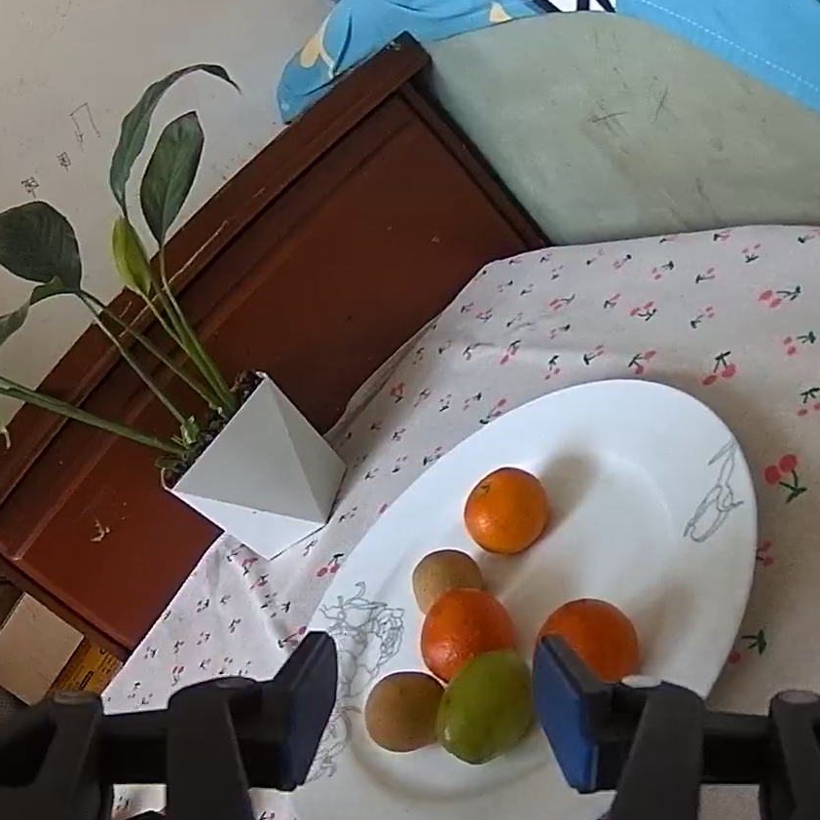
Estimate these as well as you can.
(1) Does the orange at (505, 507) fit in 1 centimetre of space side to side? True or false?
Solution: False.
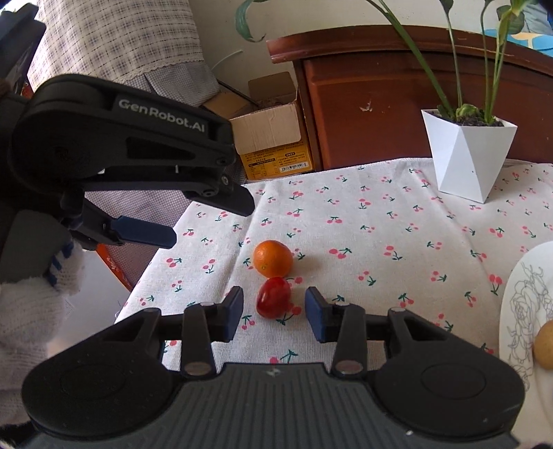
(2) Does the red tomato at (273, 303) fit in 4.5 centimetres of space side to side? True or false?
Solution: True.
